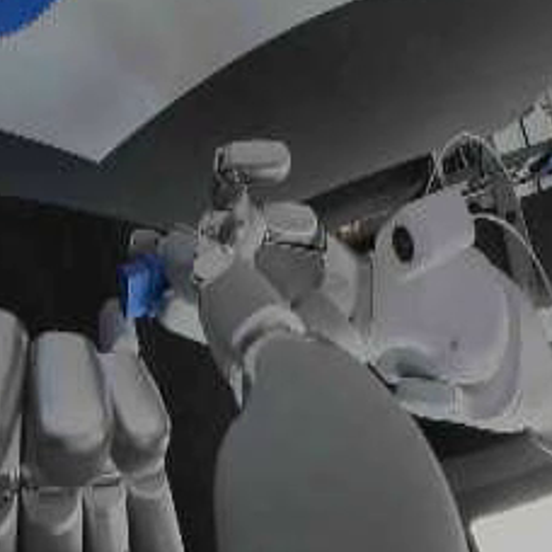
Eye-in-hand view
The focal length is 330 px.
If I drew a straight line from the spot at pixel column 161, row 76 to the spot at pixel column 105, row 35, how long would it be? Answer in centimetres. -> approx. 5.5 centimetres
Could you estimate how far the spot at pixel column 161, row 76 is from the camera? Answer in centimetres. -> approx. 20.2 centimetres
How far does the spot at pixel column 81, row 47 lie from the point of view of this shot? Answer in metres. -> approx. 0.146 metres
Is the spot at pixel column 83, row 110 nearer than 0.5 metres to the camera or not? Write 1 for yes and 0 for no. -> 1
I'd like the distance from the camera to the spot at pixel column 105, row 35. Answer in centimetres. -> approx. 14.9 centimetres
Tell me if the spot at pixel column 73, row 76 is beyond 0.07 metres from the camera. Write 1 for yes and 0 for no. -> 1
